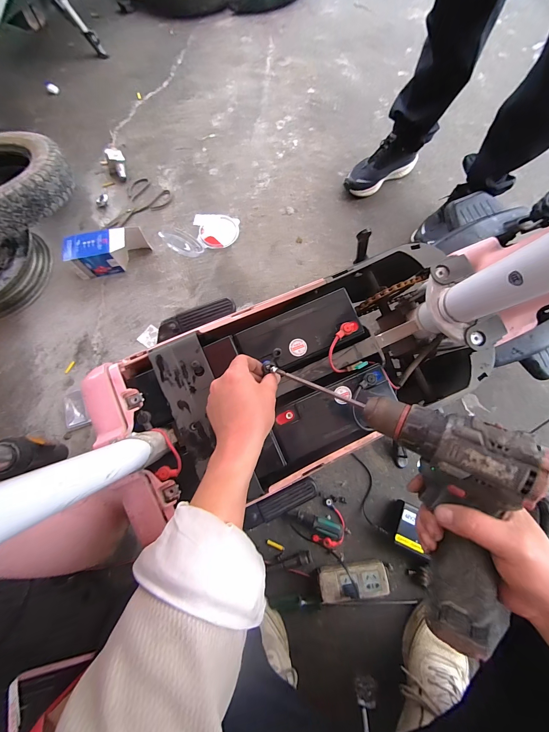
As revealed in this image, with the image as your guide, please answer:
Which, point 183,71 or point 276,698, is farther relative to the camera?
point 183,71

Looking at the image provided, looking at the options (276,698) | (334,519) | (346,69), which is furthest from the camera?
(346,69)

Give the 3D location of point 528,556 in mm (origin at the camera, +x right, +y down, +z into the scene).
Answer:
(199, 149, 219)

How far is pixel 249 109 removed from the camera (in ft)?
3.352

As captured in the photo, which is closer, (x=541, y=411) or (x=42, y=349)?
(x=541, y=411)

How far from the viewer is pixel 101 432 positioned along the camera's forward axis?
1.143 feet

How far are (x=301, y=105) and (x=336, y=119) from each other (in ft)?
0.491

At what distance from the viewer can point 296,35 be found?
1172mm

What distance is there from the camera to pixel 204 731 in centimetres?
19.4

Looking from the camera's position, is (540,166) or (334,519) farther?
(540,166)

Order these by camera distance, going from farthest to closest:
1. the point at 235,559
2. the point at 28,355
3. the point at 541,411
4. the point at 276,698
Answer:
the point at 28,355 → the point at 541,411 → the point at 276,698 → the point at 235,559

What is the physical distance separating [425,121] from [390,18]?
0.966m

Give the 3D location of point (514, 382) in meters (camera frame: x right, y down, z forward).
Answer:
(0.571, 0.038, 0.666)

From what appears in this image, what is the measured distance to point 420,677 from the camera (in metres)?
0.461

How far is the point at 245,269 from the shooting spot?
0.789m

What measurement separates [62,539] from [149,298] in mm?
585

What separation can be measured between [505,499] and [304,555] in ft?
1.459

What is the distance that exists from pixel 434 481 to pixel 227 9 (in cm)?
198.8

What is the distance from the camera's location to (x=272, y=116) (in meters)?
0.996

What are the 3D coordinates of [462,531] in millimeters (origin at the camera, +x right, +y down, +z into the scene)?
(160, 141, 238)

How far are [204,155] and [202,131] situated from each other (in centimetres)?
12.4

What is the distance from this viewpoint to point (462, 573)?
250 millimetres

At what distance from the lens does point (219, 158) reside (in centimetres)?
93.3
